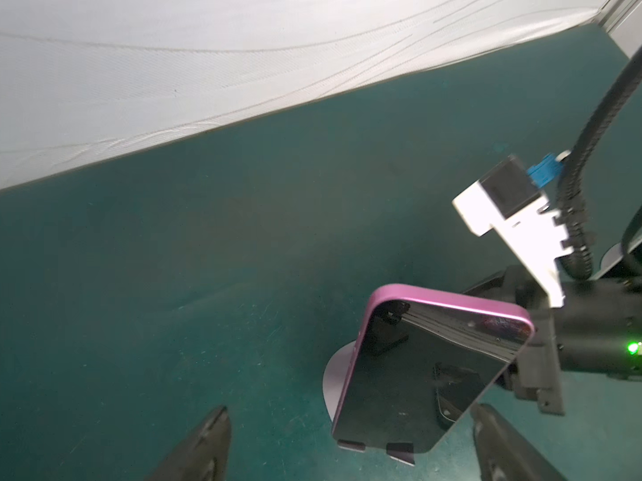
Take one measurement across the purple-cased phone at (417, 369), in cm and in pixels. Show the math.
True size ≈ 6.6 cm
Opposite edges: (351, 354), (488, 386)
Size in pixels = sqrt((488 - 351)^2 + (386 - 354)^2) = 141 px
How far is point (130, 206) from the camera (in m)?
0.291
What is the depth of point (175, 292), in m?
0.272
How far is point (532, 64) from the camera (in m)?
0.431
